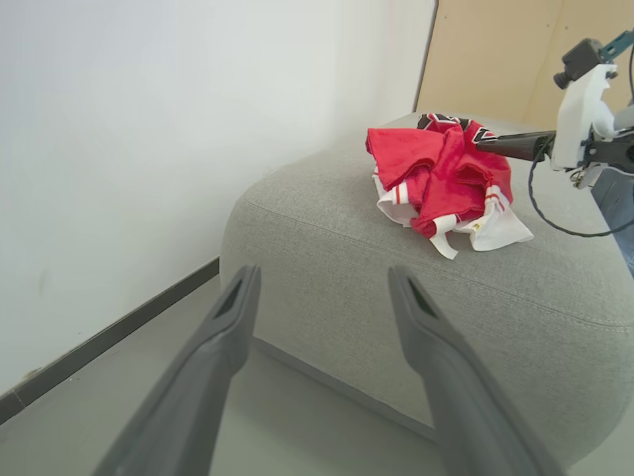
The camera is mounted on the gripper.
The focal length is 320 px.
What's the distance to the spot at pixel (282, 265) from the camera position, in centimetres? The camera is 43.1 cm from the spot at pixel (282, 265).
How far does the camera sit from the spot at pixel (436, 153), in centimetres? About 37.0 cm from the camera.
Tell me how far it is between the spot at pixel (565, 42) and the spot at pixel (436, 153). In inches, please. They're about 68.3 in apart.
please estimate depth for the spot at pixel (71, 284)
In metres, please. 0.541 m or so.
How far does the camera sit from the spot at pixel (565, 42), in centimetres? Approximately 145.7 cm.
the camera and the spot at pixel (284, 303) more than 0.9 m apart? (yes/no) no
